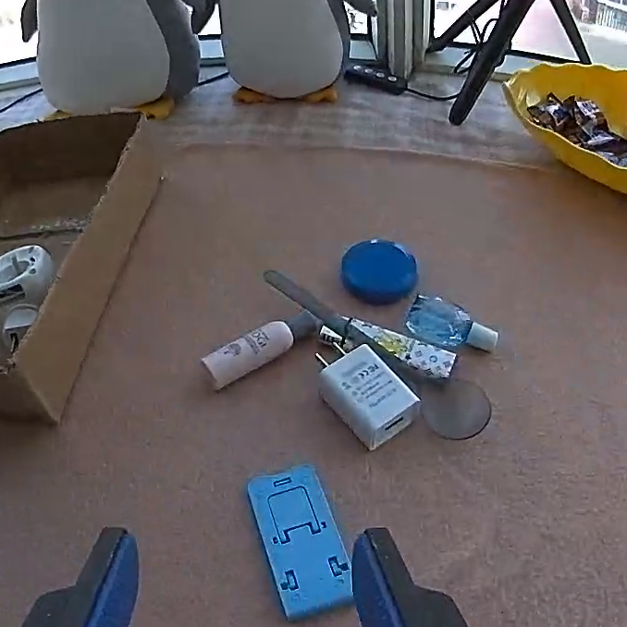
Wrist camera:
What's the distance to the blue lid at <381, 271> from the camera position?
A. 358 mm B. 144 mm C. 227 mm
A
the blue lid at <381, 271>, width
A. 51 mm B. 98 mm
A
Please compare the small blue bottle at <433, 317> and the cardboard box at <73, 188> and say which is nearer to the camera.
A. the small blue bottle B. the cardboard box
A
